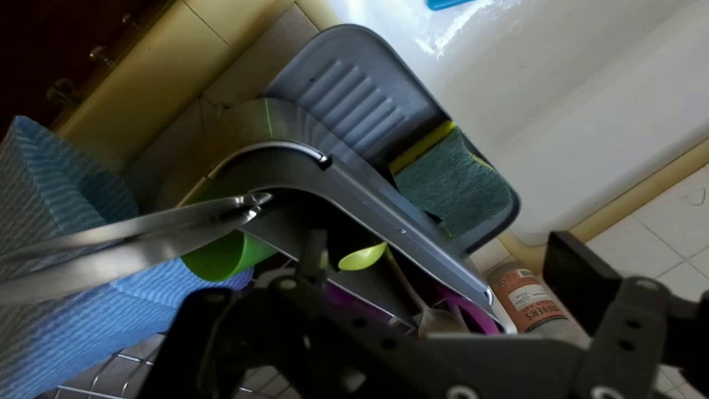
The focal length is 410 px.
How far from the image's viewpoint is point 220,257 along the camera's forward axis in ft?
0.92

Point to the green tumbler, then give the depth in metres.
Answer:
[221, 258], 0.279 metres

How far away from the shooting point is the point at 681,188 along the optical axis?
553 mm

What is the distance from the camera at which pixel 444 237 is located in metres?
0.39

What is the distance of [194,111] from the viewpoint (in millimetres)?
345

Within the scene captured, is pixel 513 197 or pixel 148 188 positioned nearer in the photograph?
pixel 148 188

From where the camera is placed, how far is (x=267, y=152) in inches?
9.77

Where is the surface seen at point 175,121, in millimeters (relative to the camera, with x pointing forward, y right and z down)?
(346, -155, -68)

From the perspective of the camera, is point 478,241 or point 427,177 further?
point 478,241

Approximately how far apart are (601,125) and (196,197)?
1.992ft

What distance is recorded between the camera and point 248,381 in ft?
1.72

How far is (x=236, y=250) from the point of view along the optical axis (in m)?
0.27

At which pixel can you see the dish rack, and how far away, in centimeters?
(383, 216), 28.8 centimeters

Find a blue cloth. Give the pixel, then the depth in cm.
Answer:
[83,331], 29.8 cm

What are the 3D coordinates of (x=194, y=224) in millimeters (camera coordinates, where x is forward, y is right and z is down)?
(202, -81, 12)

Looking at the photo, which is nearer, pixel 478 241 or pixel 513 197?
pixel 513 197

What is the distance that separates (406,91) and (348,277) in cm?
15.6

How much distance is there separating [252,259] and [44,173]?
14.9 cm

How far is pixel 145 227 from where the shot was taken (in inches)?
6.84

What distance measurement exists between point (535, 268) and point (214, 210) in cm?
51.9
